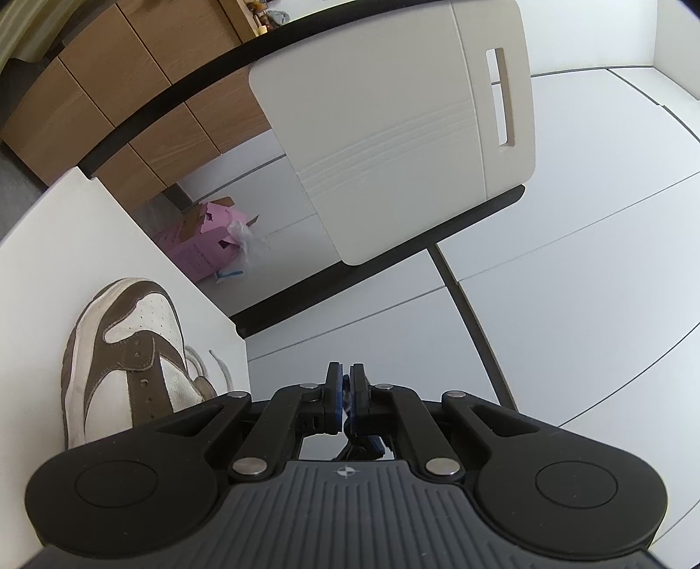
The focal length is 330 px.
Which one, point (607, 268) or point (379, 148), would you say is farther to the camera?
point (607, 268)

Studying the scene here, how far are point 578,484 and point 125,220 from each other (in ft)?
1.280

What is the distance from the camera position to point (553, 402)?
482 millimetres

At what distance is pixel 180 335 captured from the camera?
24.2 centimetres

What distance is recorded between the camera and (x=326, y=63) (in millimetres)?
261

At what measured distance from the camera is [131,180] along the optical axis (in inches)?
21.97

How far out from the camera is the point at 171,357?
199mm

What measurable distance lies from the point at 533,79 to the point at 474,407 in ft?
4.723

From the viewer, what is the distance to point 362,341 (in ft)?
2.177

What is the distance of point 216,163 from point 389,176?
0.916 m

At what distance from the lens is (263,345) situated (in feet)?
2.405

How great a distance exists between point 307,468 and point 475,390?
56.1cm

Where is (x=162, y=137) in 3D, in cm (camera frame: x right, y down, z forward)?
(-35.4, -30.0, 51.4)

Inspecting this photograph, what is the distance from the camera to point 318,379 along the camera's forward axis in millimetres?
651

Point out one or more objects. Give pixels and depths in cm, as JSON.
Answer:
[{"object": "pink box", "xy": [206, 245], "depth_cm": 80.2}, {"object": "white table", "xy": [66, 228], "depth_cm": 20.1}, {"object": "wooden cabinet", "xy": [131, 88], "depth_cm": 40.7}]

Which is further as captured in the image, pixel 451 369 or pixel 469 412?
pixel 451 369

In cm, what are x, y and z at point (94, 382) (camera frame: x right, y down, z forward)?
(-14.7, 5.3, 14.6)

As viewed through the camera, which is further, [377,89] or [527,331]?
[527,331]
